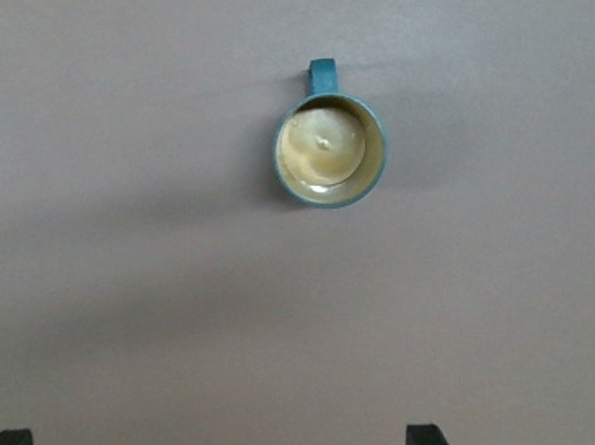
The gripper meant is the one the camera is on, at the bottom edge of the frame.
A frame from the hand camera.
distance from fingertips to the cup?
(1) 385 mm (2) 774 mm
(1)
How should I move, left or right, to get my gripper in line with the handle?
(1) right (2) left
(1)
Which way in the onboard image, up or down, gets the tool pointing at the handle?
(1) down (2) up
(2)
The handle: how far in front of the fingers, along the direction the hand points?
(1) 336 mm (2) 1126 mm (3) 503 mm (4) 753 mm
(1)
